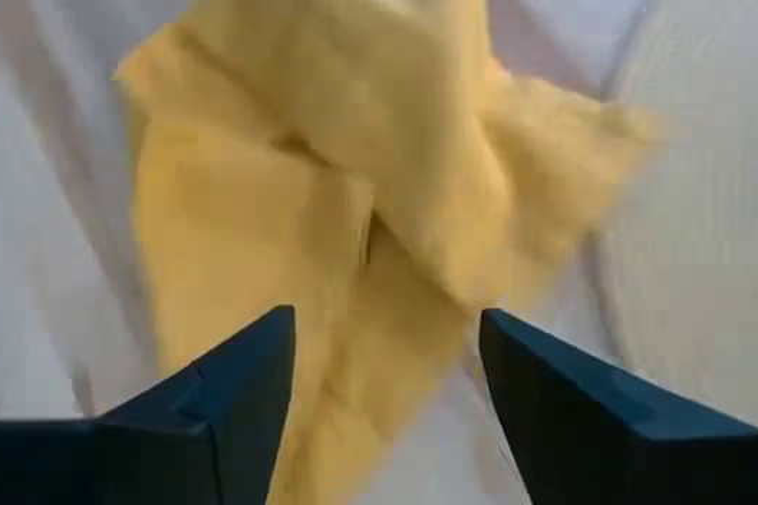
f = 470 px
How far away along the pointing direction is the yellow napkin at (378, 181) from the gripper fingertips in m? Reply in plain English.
Something like 0.105 meters.
